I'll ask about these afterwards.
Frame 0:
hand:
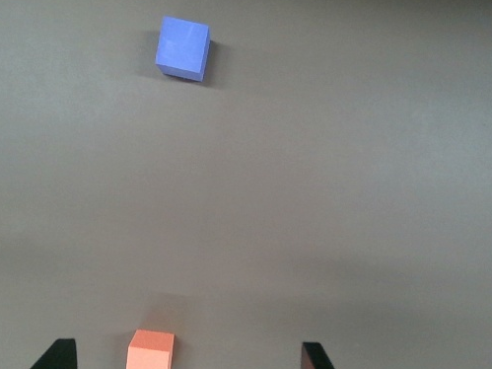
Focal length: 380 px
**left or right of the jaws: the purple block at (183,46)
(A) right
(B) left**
B

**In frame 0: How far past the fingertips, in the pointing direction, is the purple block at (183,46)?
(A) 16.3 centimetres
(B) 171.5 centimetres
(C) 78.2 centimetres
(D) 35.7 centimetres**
D

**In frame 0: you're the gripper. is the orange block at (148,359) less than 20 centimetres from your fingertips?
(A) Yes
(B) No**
B

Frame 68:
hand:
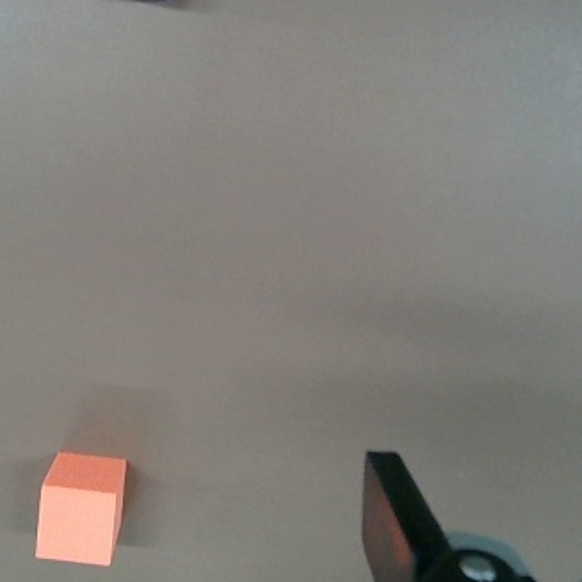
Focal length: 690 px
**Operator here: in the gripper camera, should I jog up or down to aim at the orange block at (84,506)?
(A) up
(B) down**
B

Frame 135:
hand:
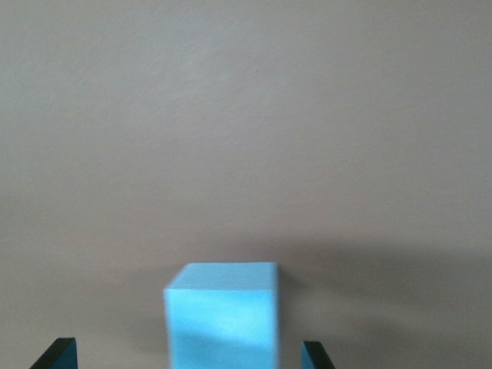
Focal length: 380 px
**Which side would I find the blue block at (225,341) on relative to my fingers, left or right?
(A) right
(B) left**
A

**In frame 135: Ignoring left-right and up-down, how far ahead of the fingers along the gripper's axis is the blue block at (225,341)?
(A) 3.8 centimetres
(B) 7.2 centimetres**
A

